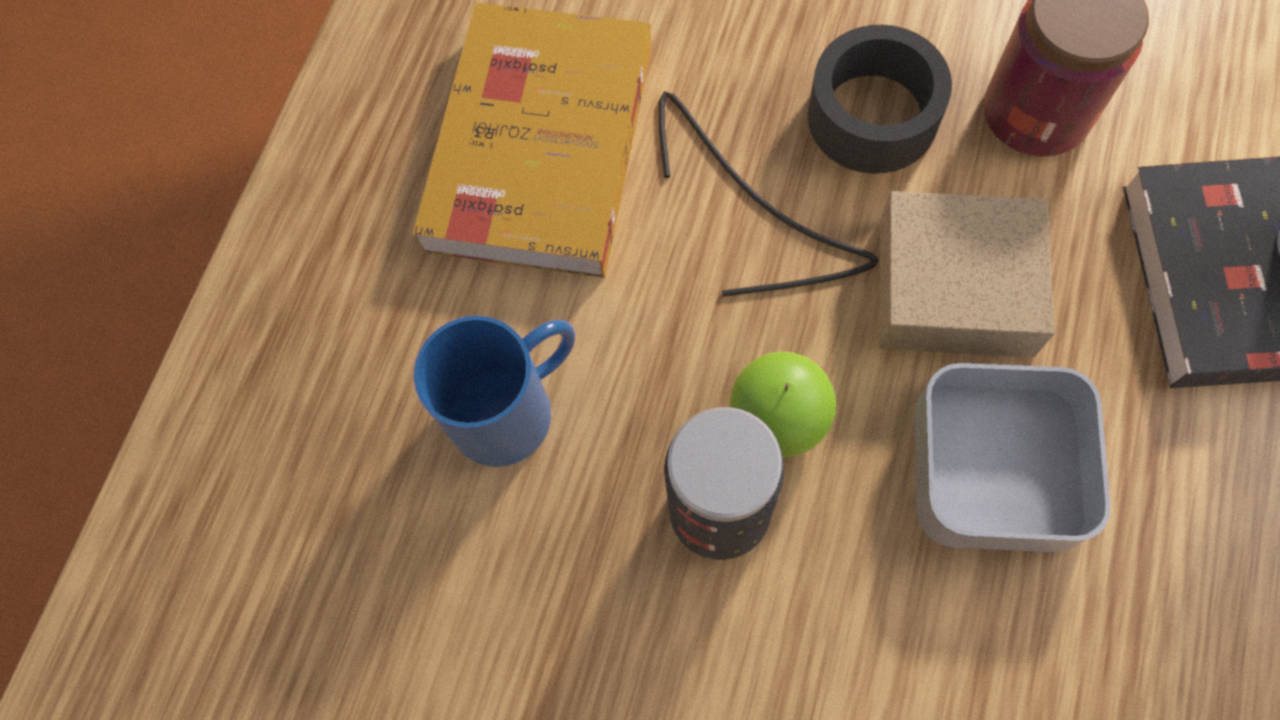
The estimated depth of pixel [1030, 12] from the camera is 0.730 meters.
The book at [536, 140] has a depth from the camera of 0.818 meters.
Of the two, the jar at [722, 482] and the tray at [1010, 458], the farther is the tray.
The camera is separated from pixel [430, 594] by 0.737 meters.
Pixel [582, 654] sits 0.719 meters from the camera.
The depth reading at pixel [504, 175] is 0.809 meters.
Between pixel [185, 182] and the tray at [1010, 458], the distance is 1.617 meters.
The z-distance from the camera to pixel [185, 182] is 1.901 meters.
